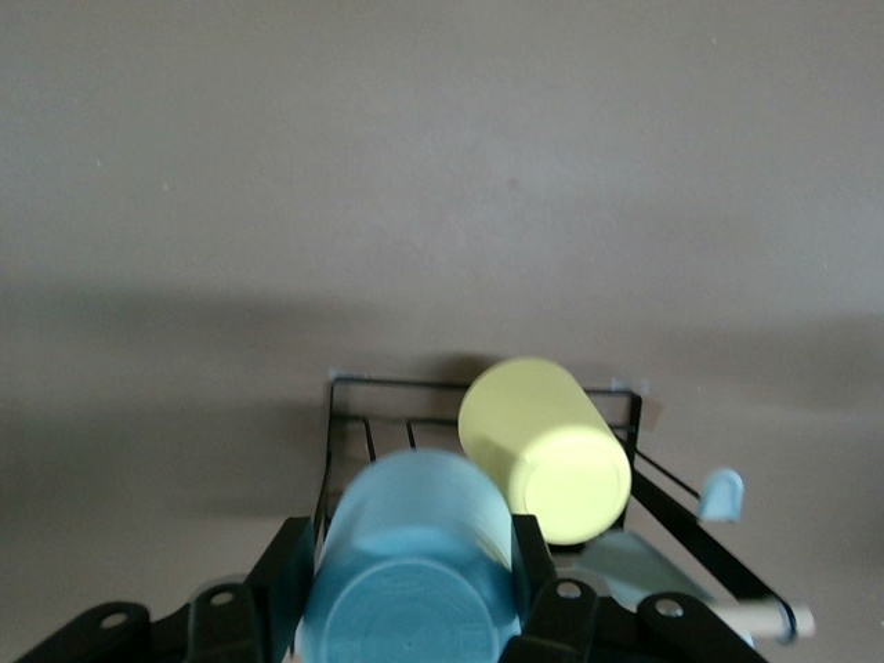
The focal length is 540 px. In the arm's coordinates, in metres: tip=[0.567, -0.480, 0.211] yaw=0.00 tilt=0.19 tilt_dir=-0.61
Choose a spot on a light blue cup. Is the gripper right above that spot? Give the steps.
Light blue cup: at (412, 558)
Going straight down, the gripper lands at: (412, 539)
Offset right in the picture ≈ -0.003 m
Offset up in the picture ≈ 0.019 m, after correcting for the viewing angle (in raw pixels, the point is below the landing spot)
Picture right, in the arm's axes = (cos(yaw), sin(yaw)) = (cos(0.00), sin(0.00)) = (1.000, 0.000)
Picture up, in the arm's axes = (-sin(yaw), cos(yaw)) = (0.000, 1.000)
Move = offset right · picture right + offset up · picture up = -0.003 · (1.000, 0.000) + 0.019 · (0.000, 1.000) = (-0.003, 0.019) m
New position = tip + move = (0.567, -0.480) + (-0.003, 0.019) = (0.564, -0.461) m
Length of the move = √((-0.003)² + 0.019²) = 0.019 m
Lined up (within 0.02 m)? 0.019 < 0.02, so yes
